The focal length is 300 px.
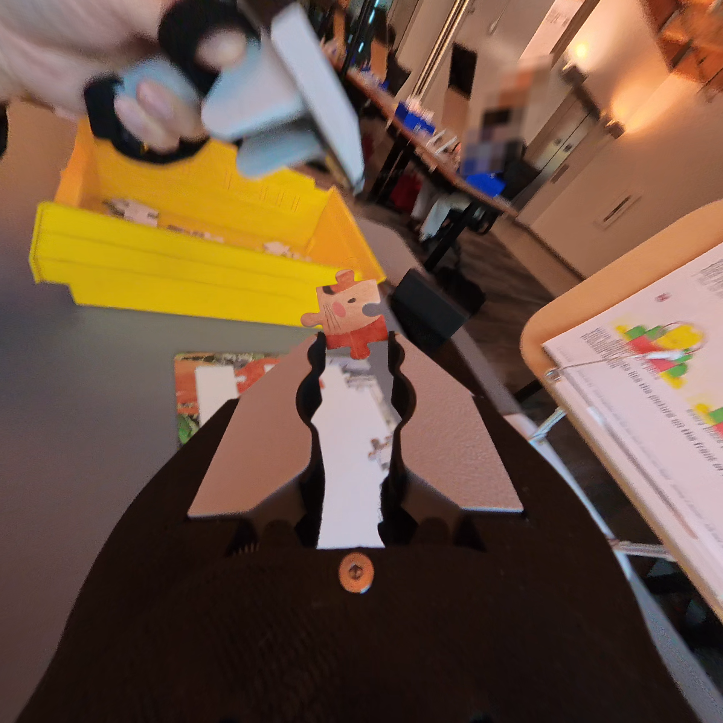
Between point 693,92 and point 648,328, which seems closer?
point 648,328

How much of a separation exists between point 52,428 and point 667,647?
0.622m

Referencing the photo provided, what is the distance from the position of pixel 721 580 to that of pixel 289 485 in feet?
1.063

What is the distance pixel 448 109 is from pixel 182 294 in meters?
2.579

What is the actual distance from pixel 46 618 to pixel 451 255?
11.420 ft

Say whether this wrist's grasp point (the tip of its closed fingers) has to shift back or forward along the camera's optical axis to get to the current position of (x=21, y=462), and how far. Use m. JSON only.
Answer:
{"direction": "forward", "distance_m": 0.034}

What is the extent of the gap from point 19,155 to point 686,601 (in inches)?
106.44

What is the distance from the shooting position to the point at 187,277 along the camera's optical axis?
271 mm

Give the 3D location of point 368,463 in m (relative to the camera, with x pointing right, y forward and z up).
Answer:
(0.007, 0.302, -0.102)

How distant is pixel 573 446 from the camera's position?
6.350 ft

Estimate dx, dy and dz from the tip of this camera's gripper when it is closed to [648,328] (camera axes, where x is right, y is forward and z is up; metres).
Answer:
(0.265, 0.126, 0.017)

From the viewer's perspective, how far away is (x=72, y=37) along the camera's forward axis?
0.140 m

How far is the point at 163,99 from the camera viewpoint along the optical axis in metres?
0.155

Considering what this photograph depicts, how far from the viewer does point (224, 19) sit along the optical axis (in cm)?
12.6

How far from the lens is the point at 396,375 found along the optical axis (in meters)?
0.105

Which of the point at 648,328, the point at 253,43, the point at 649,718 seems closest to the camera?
the point at 649,718

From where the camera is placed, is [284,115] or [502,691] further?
[284,115]

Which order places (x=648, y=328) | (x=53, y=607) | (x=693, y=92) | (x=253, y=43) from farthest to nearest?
(x=693, y=92) > (x=648, y=328) > (x=53, y=607) > (x=253, y=43)

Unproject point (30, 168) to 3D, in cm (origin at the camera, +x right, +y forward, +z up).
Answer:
(-36.7, 33.7, 21.4)

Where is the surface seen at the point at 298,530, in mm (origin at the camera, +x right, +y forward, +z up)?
(-49, 233, -130)

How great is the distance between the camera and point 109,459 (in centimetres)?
20.9

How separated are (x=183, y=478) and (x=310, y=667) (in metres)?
0.047

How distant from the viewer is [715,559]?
21.8cm

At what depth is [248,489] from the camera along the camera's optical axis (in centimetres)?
6.7

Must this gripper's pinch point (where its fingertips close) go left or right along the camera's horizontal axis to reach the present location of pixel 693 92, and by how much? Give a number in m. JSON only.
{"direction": "right", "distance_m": 5.308}

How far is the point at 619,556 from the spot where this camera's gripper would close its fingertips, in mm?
469
